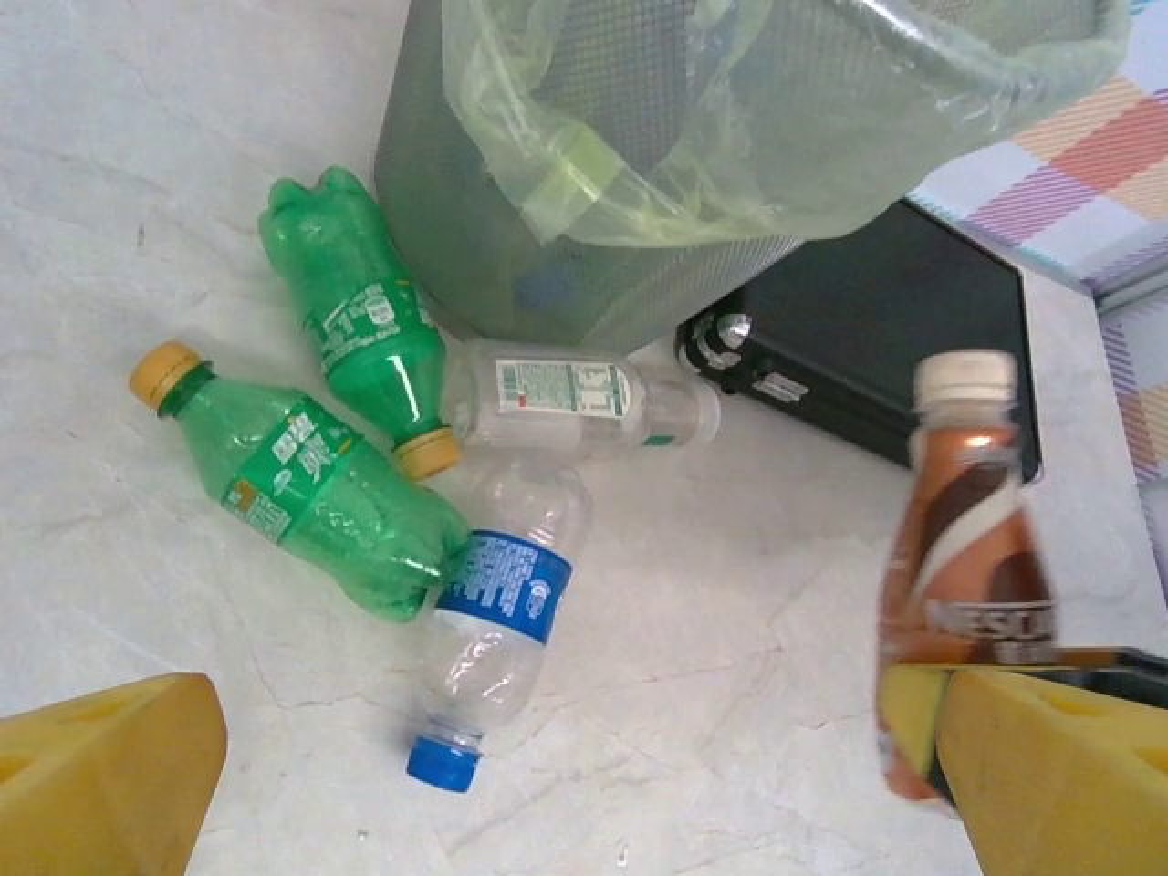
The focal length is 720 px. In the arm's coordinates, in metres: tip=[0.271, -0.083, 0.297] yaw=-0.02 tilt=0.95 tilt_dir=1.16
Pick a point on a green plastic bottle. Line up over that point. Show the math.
Green plastic bottle: at (281, 464)
Where the gripper would land: (288, 731)
Offset right in the image ~ -0.024 m
Offset up in the image ~ 0.104 m
Image right, in the arm's axes = (cos(yaw), sin(yaw)) = (cos(-0.02), sin(-0.02)) = (1.000, -0.020)
Image up, in the arm's axes = (-sin(yaw), cos(yaw)) = (0.020, 1.000)
Move = offset right * image right + offset up * image up = -0.024 * (1.000, -0.020) + 0.104 * (0.020, 1.000) = (-0.022, 0.104) m
New position = tip + move = (0.271, -0.083) + (-0.022, 0.104) = (0.249, 0.021) m
Length of the move = sqrt((-0.022)**2 + 0.104**2) = 0.106 m
Lined up before moving (within 0.02 m)? 0.106 >= 0.02, so no
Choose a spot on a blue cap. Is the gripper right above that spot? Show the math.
Blue cap: at (440, 765)
Where the gripper would land: (288, 731)
Offset right in the image ~ 0.060 m
Offset up in the image ~ -0.014 m
Image right, in the arm's axes = (cos(yaw), sin(yaw)) = (cos(-0.02), sin(-0.02)) = (1.000, -0.020)
Image up, in the arm's axes = (-sin(yaw), cos(yaw)) = (0.020, 1.000)
Move = offset right * image right + offset up * image up = 0.060 * (1.000, -0.020) + (-0.014) * (0.020, 1.000) = (0.060, -0.015) m
New position = tip + move = (0.271, -0.083) + (0.060, -0.015) = (0.331, -0.098) m
Length of the move = sqrt(0.060**2 + (-0.015)**2) = 0.062 m
Lined up (within 0.02 m)? 0.062 >= 0.02, so no
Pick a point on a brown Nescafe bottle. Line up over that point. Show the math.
Brown Nescafe bottle: at (968, 592)
Where the gripper would land: (288, 731)
Offset right in the image ~ 0.175 m
Offset up in the image ~ 0.040 m
Image right, in the arm's axes = (cos(yaw), sin(yaw)) = (cos(-0.02), sin(-0.02)) = (1.000, -0.020)
Image up, in the arm's axes = (-sin(yaw), cos(yaw)) = (0.020, 1.000)
Move = offset right * image right + offset up * image up = 0.175 * (1.000, -0.020) + 0.040 * (0.020, 1.000) = (0.176, 0.037) m
New position = tip + move = (0.271, -0.083) + (0.176, 0.037) = (0.447, -0.046) m
Length of the move = sqrt(0.176**2 + 0.037**2) = 0.180 m
Lined up before moving (within 0.02 m)? 0.180 >= 0.02, so no
